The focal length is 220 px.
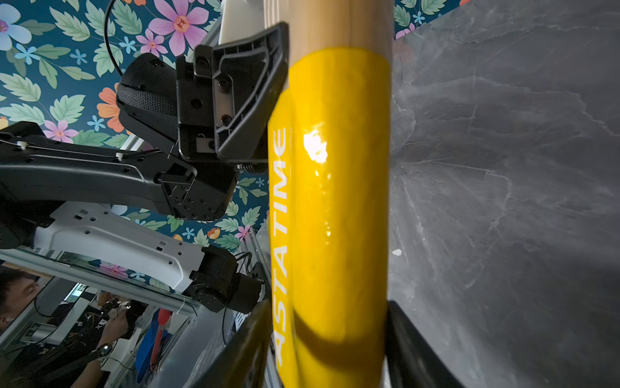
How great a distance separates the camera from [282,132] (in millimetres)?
99

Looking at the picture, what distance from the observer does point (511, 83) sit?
0.948 feet

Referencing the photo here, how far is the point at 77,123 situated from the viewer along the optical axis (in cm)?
52.6

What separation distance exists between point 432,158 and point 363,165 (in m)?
0.295

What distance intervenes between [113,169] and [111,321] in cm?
130.2

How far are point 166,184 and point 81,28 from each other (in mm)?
582

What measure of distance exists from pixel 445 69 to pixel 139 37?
0.724 meters

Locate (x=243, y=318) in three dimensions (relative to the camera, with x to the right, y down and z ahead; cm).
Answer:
(-16.9, 25.6, 45.0)

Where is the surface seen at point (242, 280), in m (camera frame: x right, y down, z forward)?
(-0.165, 0.174, 0.433)

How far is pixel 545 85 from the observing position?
253mm

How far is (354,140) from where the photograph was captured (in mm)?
67

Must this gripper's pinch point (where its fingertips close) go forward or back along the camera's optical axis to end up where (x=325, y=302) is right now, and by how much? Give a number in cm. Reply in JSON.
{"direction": "back", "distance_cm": 2.2}

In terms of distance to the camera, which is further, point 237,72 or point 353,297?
point 237,72

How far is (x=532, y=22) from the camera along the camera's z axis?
315 millimetres

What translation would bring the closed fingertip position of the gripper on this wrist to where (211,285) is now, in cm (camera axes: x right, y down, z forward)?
(-19.4, 10.8, 27.7)

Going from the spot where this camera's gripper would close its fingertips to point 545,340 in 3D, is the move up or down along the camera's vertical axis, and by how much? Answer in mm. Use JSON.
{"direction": "down", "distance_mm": 54}

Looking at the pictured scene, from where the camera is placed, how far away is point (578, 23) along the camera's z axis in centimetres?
26.2

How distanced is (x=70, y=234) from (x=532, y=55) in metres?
0.649

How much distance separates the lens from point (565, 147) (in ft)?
0.682

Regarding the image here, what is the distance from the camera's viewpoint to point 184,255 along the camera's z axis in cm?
36.3

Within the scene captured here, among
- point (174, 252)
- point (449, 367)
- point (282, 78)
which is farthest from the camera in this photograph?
point (174, 252)

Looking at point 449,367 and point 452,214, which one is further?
point 452,214

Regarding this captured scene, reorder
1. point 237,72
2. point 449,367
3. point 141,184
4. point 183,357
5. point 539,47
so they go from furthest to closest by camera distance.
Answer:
point 539,47
point 141,184
point 449,367
point 237,72
point 183,357

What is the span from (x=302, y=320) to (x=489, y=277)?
0.667ft

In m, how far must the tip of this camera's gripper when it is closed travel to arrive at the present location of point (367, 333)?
0.026

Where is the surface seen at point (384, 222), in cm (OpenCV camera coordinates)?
(2.0, 1.1, 7.4)

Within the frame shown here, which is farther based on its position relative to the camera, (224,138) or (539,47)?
(539,47)
